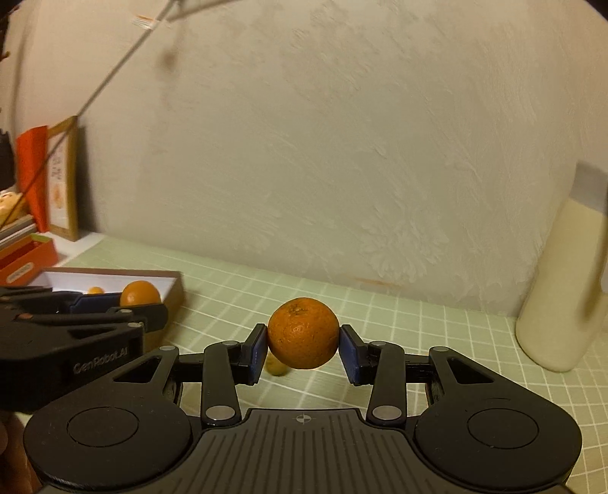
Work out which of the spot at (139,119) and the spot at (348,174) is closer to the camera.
The nearer one is the spot at (348,174).
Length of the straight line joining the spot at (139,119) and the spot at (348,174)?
The distance is about 46 cm.
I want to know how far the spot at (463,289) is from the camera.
The spot at (463,289) sits about 41 cm away.
